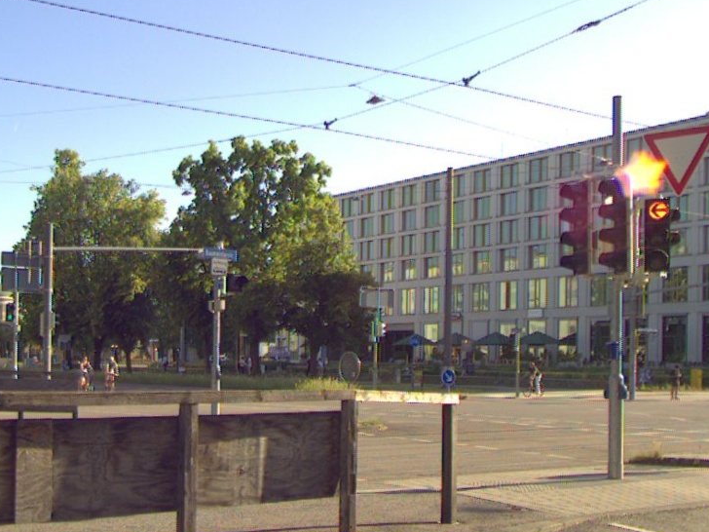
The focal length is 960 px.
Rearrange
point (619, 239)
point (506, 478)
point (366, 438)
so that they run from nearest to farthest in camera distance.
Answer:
1. point (506, 478)
2. point (619, 239)
3. point (366, 438)

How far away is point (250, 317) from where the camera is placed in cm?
6708

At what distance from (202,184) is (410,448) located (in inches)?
2051

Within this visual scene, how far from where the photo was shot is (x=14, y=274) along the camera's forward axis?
33300 mm

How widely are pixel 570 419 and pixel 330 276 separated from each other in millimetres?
39361

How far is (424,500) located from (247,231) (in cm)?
5693

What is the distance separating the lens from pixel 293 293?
198 ft

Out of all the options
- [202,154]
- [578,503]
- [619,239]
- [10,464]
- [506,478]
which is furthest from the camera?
[202,154]

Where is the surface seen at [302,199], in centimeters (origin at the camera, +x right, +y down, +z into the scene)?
(-360, -420, 6410)

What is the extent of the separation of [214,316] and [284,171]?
1132cm

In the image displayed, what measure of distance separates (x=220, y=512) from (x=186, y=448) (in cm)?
179

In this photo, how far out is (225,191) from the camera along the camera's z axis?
212 ft

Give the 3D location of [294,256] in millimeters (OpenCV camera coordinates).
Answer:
(-3769, -540, 58976)

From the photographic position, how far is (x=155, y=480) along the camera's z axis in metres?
6.23

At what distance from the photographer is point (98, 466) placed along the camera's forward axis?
5928mm

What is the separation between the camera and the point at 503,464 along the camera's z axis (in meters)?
12.9

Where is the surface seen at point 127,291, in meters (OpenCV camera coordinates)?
(-18.82, 1.97, 77.68)

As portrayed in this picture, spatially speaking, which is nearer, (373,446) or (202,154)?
(373,446)

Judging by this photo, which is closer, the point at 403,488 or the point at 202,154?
the point at 403,488

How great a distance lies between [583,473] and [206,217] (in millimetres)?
57323

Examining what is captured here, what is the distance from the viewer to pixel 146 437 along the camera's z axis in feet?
20.2

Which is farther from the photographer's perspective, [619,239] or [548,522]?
[619,239]

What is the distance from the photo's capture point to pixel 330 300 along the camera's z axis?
59.2 metres
